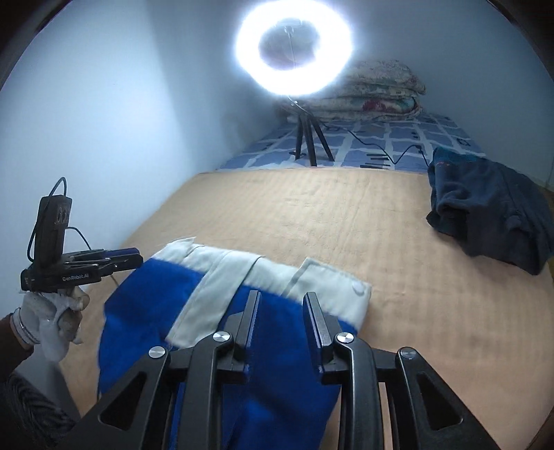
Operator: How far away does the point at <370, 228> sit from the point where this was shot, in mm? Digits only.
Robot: 300
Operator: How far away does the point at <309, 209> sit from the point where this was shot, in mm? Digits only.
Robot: 374
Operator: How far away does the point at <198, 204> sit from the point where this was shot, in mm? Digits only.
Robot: 496
